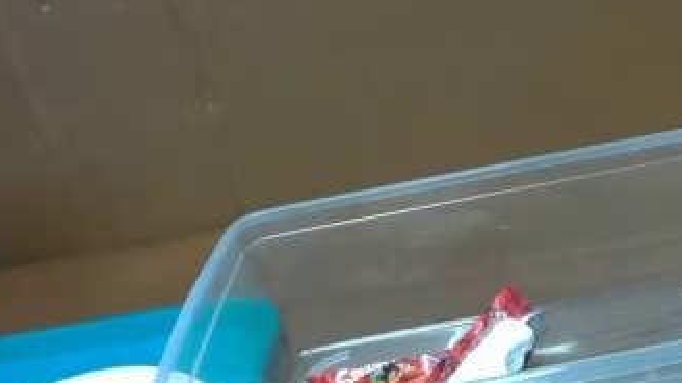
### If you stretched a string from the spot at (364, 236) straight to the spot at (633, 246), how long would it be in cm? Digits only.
16.5

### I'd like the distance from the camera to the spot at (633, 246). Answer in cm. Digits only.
39.4

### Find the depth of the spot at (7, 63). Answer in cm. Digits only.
60.9

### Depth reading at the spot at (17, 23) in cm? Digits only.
59.4

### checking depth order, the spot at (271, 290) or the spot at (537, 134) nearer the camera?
spot at (271, 290)

